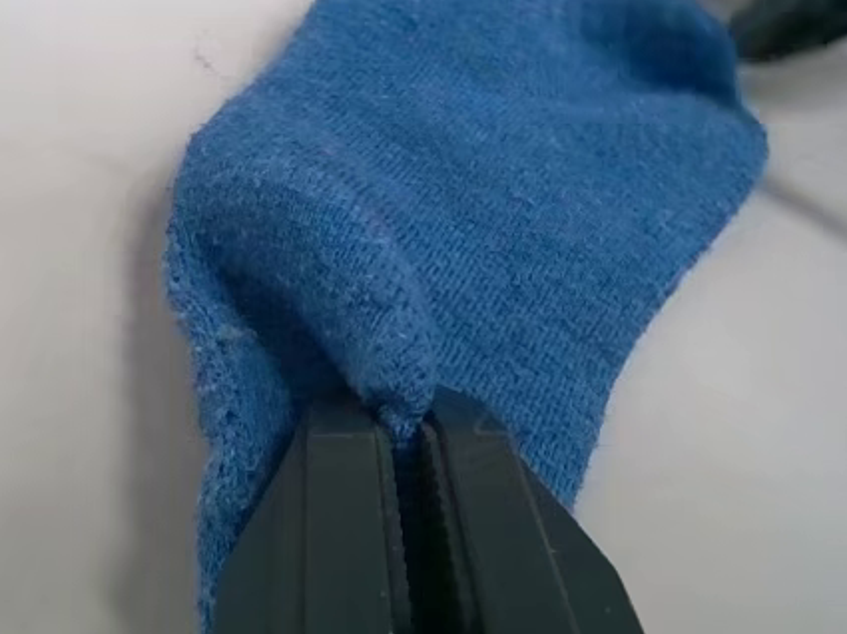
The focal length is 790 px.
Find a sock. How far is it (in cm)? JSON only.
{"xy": [479, 166], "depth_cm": 12.6}
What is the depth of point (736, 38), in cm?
16.3
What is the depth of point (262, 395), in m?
0.093
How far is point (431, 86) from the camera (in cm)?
13.6
